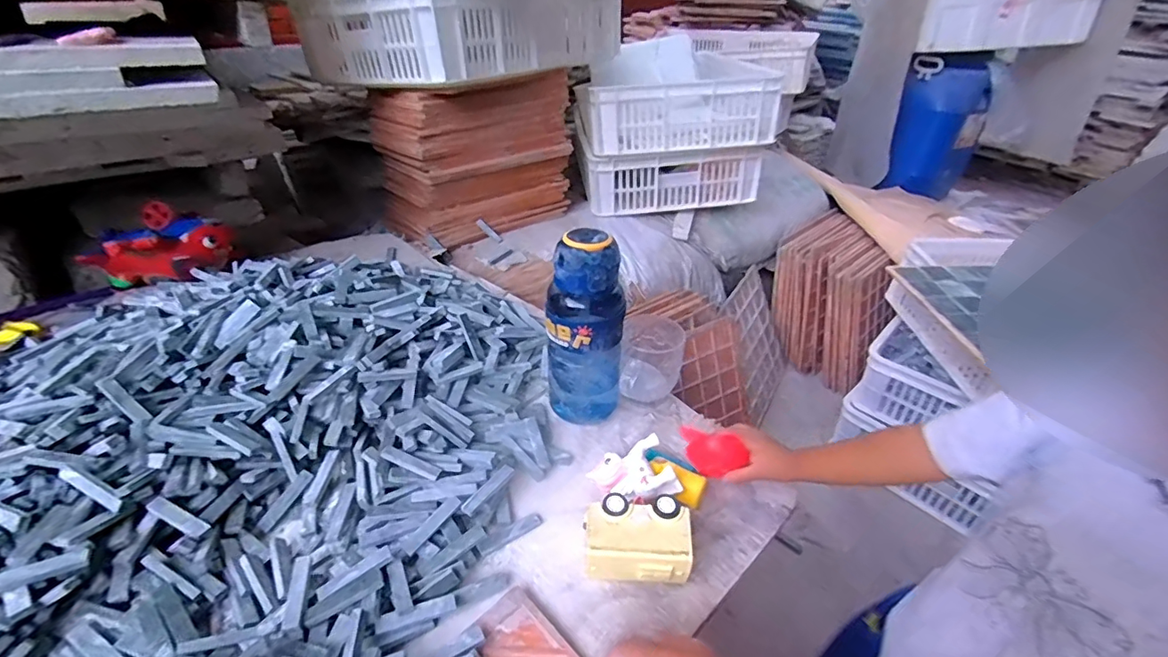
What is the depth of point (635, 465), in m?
0.54
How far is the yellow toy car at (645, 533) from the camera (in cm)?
48.9
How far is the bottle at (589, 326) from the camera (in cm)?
61.0
